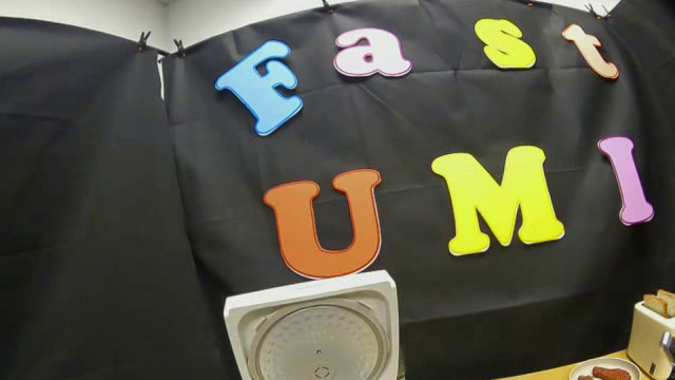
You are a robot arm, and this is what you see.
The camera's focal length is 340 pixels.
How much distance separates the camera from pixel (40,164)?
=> It's roughly 526 mm from the lens.
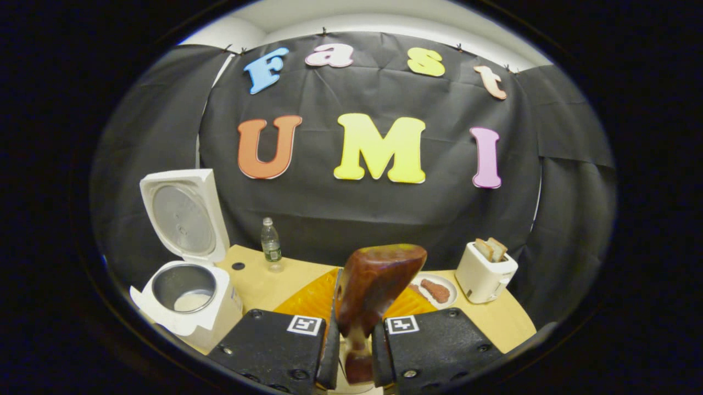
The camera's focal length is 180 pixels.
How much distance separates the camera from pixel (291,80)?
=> It's roughly 594 mm from the lens.
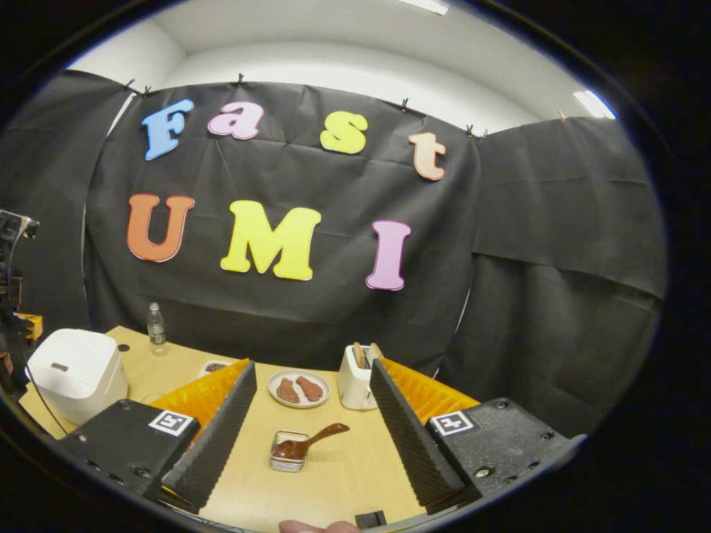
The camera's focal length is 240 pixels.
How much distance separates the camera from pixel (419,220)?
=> It's roughly 1021 mm from the lens.
